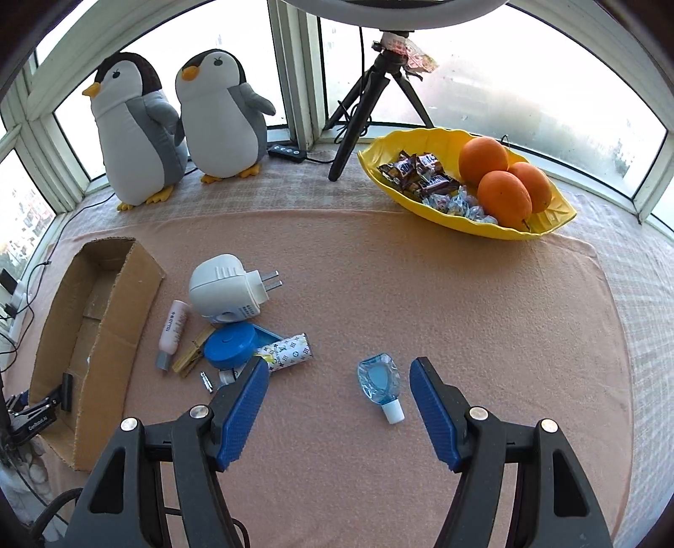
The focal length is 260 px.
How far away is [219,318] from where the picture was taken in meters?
0.210

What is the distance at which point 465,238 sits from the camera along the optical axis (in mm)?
275

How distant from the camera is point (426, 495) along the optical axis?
152 mm

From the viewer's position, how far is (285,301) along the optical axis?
24.5 cm

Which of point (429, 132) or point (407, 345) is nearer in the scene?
point (407, 345)

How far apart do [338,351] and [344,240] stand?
123 millimetres

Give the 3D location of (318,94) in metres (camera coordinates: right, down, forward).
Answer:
(-0.030, -0.307, 0.316)

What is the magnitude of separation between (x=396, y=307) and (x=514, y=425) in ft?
0.565

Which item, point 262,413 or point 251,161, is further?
point 251,161

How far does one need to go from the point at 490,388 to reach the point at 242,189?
1.290 feet

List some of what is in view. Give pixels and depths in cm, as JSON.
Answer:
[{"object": "small blue bottle", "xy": [379, 383], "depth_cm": 19.0}]

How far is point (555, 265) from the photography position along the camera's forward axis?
9.86 inches

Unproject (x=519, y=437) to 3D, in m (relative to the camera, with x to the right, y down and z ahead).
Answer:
(0.061, 0.048, 0.062)

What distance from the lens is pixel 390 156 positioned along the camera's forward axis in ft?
1.024

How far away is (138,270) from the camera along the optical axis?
21.9 cm

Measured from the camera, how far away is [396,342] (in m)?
0.220

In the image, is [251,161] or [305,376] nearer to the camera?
[305,376]
